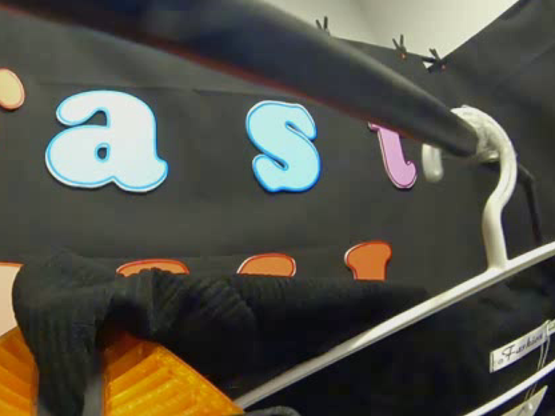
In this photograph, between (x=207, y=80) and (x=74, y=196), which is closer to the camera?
(x=74, y=196)

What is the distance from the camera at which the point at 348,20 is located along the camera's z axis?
2.03m

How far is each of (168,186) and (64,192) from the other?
0.614ft

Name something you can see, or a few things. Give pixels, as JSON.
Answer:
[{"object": "white wire hanger", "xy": [498, 232]}, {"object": "black knitted garment", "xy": [232, 319]}]

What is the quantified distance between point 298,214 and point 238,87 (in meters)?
0.32

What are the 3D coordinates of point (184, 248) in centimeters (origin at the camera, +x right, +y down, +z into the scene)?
(-15.8, 8.1, 73.6)

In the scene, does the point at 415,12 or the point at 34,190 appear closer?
the point at 34,190

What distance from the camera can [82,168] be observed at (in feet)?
2.21

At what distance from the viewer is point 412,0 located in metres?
1.91

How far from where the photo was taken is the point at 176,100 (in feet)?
2.62

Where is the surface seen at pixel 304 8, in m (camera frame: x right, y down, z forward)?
(0.205, -1.021, 1.850)

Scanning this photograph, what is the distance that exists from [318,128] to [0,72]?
0.69 meters

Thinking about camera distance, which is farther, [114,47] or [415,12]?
[415,12]

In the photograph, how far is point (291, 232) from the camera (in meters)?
0.85

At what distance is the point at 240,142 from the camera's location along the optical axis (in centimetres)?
84.1

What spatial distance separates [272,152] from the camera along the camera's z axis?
871 mm

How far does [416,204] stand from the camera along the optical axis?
1022mm

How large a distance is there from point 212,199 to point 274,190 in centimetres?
13.3
